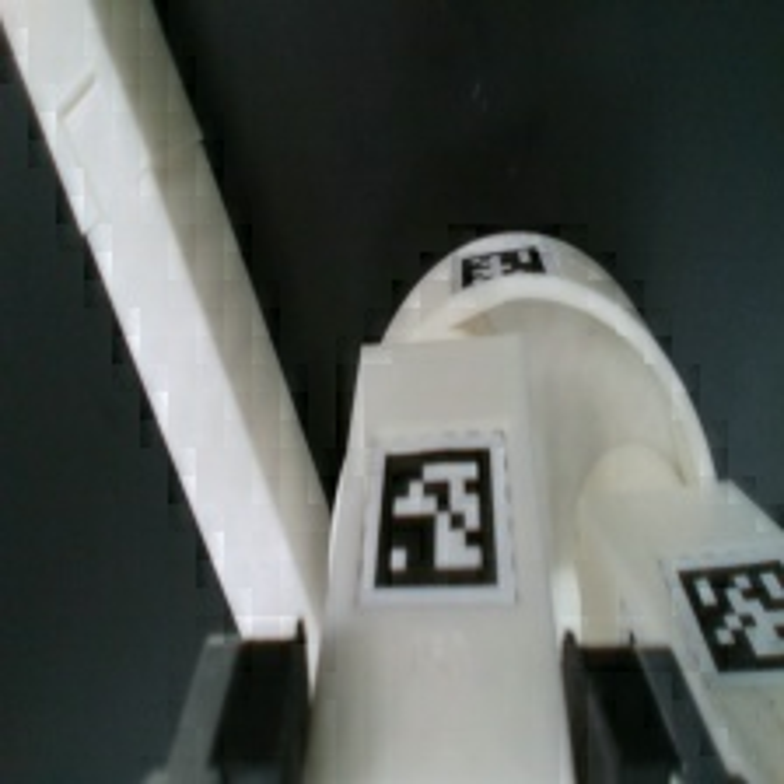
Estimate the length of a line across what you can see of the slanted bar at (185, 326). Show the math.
Real span ≈ 3.4 cm
Edges: (132, 347), (253, 300)
Span in the image = √((253 − 132)² + (347 − 300)²) = 130 px
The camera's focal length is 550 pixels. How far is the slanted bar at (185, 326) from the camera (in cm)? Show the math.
Distance from the camera = focal length × real span ÷ span in the image = 550 × 3.4 ÷ 130 = 14.4 cm
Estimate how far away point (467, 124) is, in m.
0.156
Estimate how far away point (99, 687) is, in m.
0.204
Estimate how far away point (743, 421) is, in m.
0.165
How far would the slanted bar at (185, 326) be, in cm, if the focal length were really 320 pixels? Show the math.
Distance from the camera = focal length × real span ÷ span in the image = 320 × 3.4 ÷ 130 = 8.4 cm
